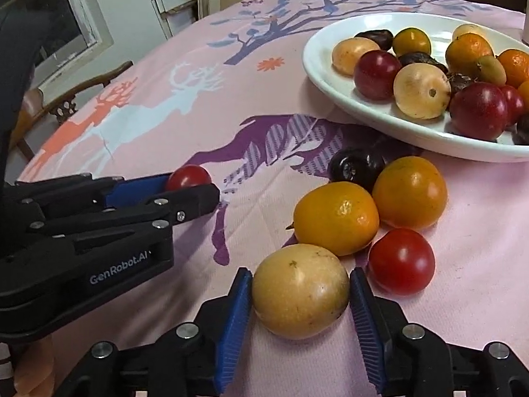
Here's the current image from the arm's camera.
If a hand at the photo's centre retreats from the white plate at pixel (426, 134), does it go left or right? left
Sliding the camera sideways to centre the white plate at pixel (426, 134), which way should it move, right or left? right
